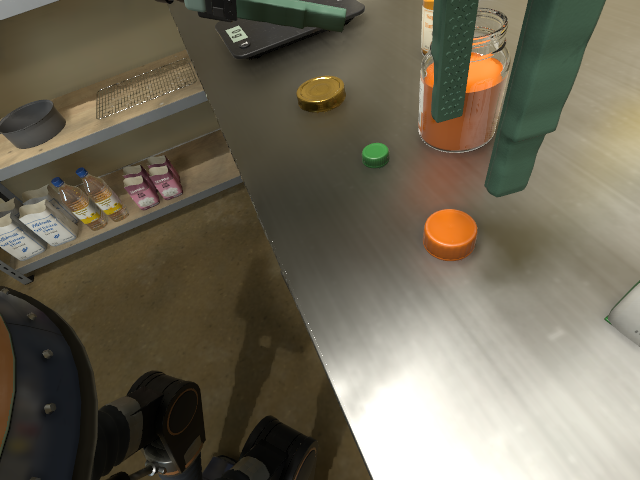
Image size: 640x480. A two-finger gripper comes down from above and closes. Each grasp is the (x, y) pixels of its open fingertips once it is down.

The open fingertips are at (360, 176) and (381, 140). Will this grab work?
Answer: Yes

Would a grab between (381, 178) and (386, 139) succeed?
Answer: No

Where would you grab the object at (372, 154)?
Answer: [[351, 145], [402, 171]]

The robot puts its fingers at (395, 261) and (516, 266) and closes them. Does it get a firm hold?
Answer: No

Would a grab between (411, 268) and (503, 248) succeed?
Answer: No

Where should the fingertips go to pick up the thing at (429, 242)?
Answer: [[409, 234], [489, 245]]

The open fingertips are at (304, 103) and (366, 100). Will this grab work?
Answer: No

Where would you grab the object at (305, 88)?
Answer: [[289, 104], [353, 89]]

